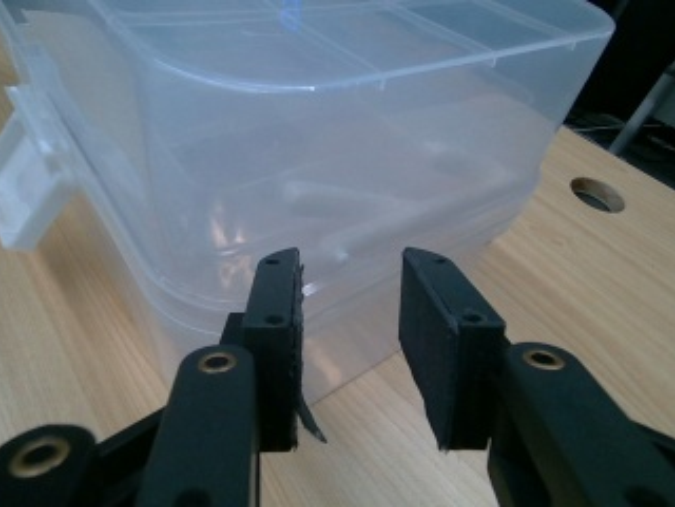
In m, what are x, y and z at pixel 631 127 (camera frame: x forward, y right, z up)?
(1.574, 0.980, 0.419)

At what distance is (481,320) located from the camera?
0.08 meters

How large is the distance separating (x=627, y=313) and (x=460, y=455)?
17.5 cm

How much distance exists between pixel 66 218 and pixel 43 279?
0.171ft

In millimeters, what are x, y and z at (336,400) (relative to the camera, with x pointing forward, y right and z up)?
(244, -1, -78)

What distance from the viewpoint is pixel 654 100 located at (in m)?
1.51

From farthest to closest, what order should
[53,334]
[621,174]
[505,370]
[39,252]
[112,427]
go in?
[621,174], [39,252], [53,334], [112,427], [505,370]

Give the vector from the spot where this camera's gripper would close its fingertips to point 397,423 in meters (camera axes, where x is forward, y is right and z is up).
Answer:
(0.129, 0.028, -0.082)

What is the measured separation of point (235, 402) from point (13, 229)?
20.5cm

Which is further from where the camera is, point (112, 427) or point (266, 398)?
point (112, 427)

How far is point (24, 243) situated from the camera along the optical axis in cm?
21.0

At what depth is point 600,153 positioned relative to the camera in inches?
18.73

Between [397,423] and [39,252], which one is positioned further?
[39,252]

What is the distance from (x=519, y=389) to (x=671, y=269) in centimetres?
38.1

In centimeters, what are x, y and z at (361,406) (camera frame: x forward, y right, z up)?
(24.4, 1.3, -8.1)

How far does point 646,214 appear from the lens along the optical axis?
41.5cm

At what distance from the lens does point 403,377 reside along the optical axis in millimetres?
260

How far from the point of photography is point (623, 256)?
368 millimetres

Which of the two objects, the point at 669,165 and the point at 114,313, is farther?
the point at 669,165

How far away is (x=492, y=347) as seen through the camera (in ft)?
0.25

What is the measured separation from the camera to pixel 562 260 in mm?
353

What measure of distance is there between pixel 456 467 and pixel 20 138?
0.28 metres

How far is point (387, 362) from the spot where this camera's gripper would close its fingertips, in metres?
0.16

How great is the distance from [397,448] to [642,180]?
38.2 centimetres

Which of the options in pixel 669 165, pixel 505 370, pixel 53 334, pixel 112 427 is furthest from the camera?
pixel 669 165

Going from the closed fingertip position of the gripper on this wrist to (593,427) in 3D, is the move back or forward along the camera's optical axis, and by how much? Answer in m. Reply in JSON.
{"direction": "back", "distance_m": 0.054}

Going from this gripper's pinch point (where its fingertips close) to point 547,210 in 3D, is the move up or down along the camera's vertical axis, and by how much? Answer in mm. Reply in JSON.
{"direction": "up", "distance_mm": 43}
